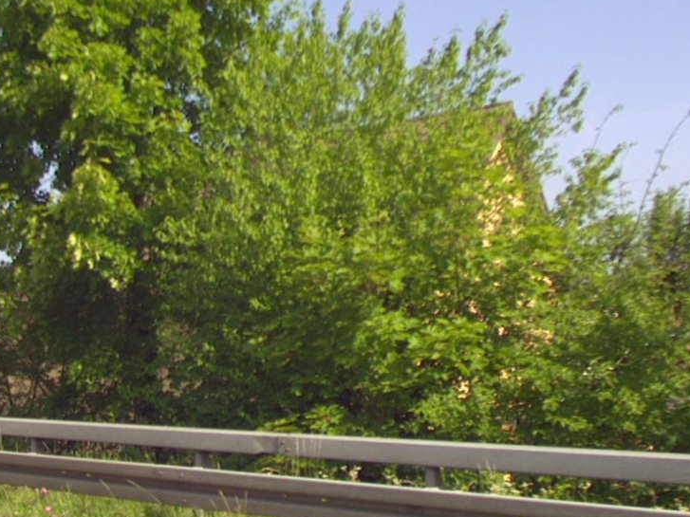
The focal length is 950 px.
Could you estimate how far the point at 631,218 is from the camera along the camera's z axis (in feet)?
30.1

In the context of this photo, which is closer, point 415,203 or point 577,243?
point 577,243

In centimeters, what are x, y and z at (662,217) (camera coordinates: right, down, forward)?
(282, -34, 936)

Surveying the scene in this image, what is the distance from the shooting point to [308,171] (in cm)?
1014

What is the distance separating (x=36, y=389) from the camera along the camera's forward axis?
11919 millimetres

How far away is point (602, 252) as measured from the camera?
900 centimetres

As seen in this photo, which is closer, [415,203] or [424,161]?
[424,161]

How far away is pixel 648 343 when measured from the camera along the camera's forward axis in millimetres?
8604

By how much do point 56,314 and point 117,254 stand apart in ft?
5.02

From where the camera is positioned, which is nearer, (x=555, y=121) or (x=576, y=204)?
(x=576, y=204)

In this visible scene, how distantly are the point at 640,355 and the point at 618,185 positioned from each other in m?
1.95

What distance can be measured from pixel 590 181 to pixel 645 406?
2.49m

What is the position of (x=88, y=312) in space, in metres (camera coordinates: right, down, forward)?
(-3.04, 0.61, 10.96)

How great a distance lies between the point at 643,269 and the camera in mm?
8963

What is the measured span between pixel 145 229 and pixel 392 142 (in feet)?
8.65

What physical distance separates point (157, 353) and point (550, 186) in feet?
17.3

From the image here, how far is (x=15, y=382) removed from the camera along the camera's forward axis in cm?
1394

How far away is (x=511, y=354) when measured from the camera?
8581mm

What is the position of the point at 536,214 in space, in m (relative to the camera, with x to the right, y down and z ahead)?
(1.81, -0.39, 9.79)

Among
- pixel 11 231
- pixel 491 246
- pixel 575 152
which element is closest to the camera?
pixel 491 246

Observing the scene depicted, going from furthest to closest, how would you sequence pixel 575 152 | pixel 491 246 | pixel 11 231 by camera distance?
pixel 11 231, pixel 575 152, pixel 491 246

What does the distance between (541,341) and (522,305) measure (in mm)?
344

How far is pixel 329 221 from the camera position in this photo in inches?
383
